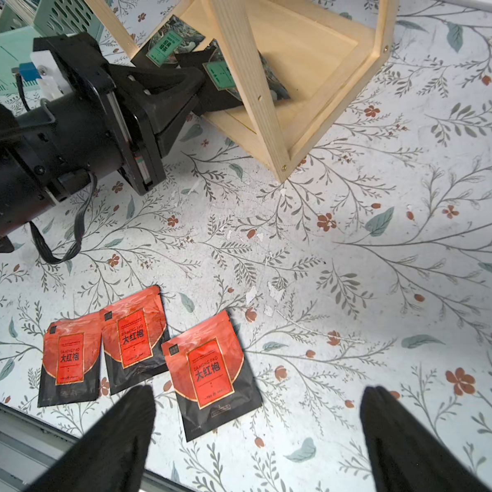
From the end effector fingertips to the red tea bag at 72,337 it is 32.3 centimeters.
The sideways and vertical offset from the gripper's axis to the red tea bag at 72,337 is 22.2 centimeters left and 15.0 centimeters down.
